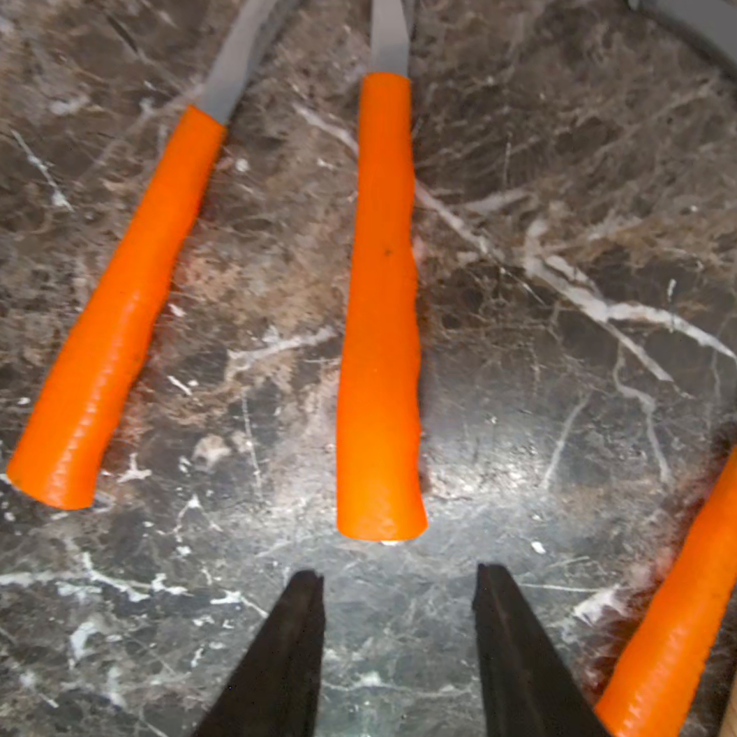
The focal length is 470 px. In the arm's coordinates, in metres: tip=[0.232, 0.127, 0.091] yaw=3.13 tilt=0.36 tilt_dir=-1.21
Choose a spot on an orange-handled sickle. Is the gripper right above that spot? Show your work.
Orange-handled sickle: pixel (381, 512)
Where the gripper would land: (432, 440)
Gap right in the picture ≈ -0.015 m
Gap up in the picture ≈ -0.016 m
Picture right, in the arm's axes = (cos(yaw), sin(yaw)) = (cos(3.13), sin(3.13)) = (-1.000, 0.012)
Picture up, in the arm's axes = (-sin(yaw), cos(yaw)) = (-0.012, -1.000)
Move = gap right · picture right + gap up · picture up = -0.015 · (-1.000, 0.012) + (-0.016) · (-0.012, -1.000) = (0.015, 0.016) m
Goal = tip + move = (0.232, 0.127) + (0.015, 0.016) = (0.247, 0.143) m
Length of the move = √(0.015² + 0.016²) = 0.022 m
Lined up (within 0.02 m)? 0.022 ≥ 0.02, so no
